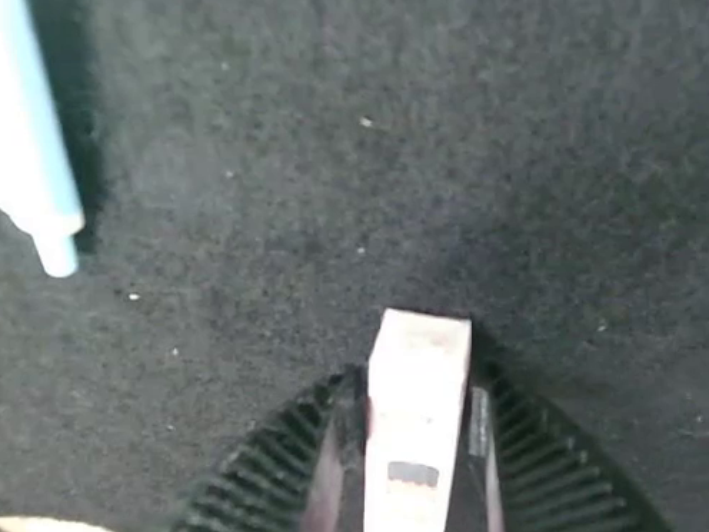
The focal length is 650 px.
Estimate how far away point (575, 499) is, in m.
0.093
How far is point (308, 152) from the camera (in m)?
0.103
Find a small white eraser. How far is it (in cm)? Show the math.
Location: (413, 451)
Opposite edges: (368, 437), (456, 448)
Apparent size = √((456 − 368)² + (448 − 437)²) = 89 px
Physical size ≈ 1.7 cm
Distance from the camera = focal length × physical size ÷ apparent size = 650 × 1.7 ÷ 89 = 12.4 cm
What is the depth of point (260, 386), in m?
0.136
